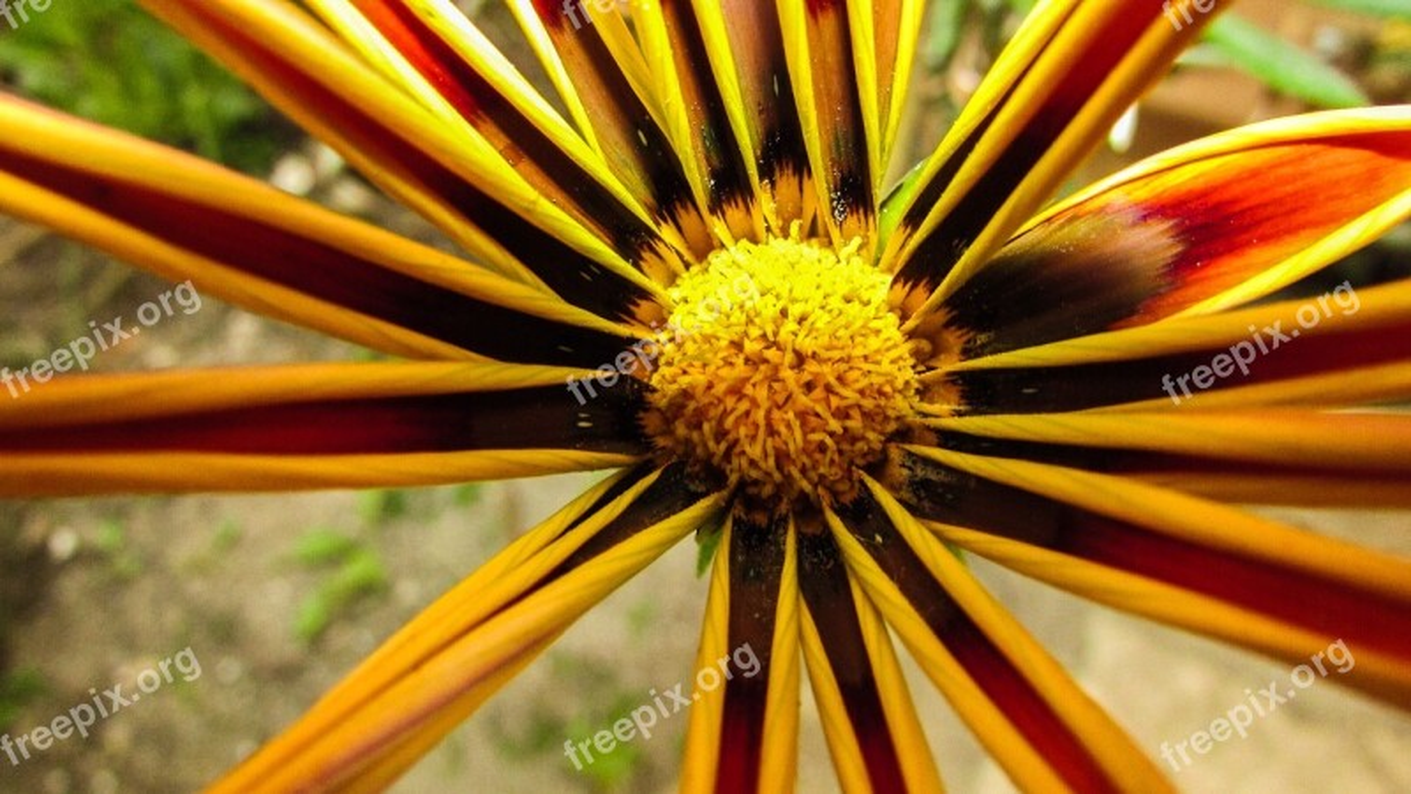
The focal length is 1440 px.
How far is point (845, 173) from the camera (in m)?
0.083
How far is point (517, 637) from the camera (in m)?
0.065
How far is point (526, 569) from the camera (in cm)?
7.0
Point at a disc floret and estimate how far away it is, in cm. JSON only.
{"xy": [782, 369], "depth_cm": 8.1}
